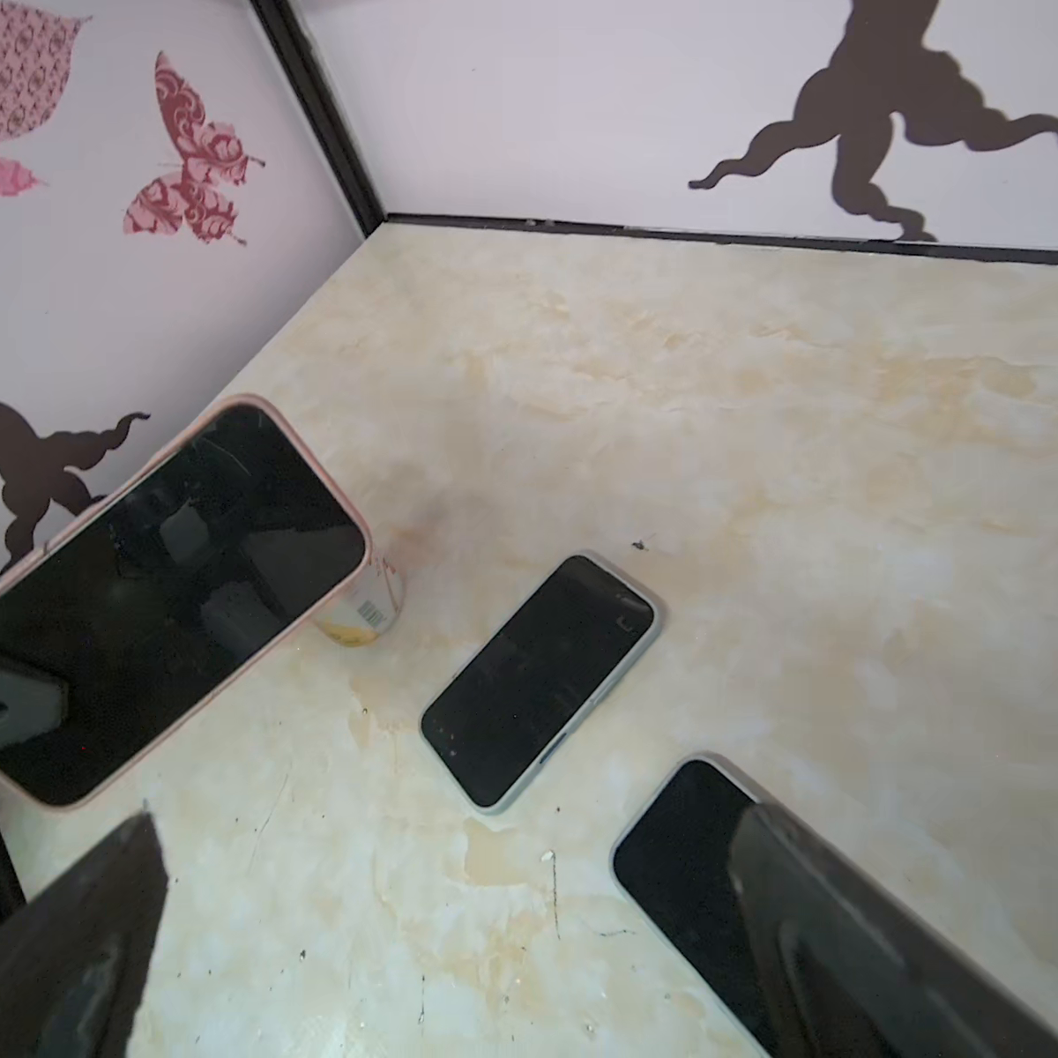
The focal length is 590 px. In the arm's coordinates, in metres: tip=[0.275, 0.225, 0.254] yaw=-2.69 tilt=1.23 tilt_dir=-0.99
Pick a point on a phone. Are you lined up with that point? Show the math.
Phone: pixel (167, 587)
Where the gripper would land if lowered straight down: (639, 991)
Error right in the picture ≈ -0.111 m
Error up in the picture ≈ 0.092 m
Picture right, in the arm's axes = (cos(yaw), sin(yaw)) = (cos(-2.69), sin(-2.69)) = (-0.900, -0.436)
Picture up, in the arm's axes = (-sin(yaw), cos(yaw)) = (0.436, -0.900)
Move = error right × picture right + error up × picture up = -0.111 × (-0.900, -0.436) + 0.092 × (0.436, -0.900) = (0.140, -0.034) m
Goal = tip + move = (0.275, 0.225) + (0.140, -0.034) = (0.415, 0.191) m
Length of the move = √(0.140² + (-0.034)²) = 0.144 m
Lined up (within 0.02 m)? 0.144 ≥ 0.02, so no
